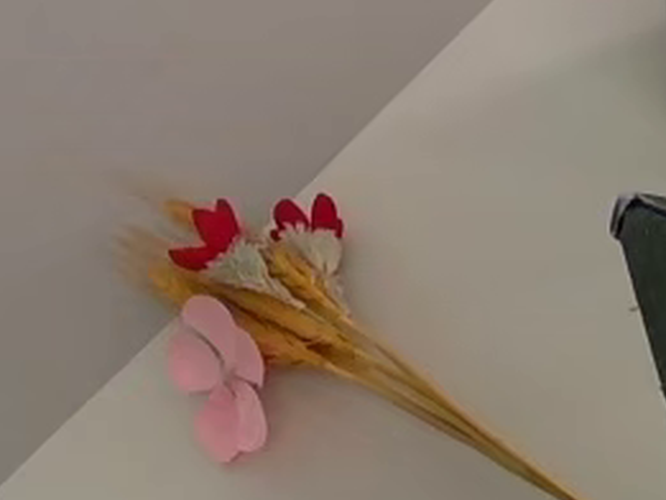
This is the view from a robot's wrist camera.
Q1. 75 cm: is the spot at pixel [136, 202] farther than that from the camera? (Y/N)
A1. N

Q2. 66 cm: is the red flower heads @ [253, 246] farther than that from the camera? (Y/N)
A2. N

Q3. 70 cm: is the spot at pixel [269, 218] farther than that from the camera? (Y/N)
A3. N

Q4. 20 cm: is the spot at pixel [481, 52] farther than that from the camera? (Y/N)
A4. Y

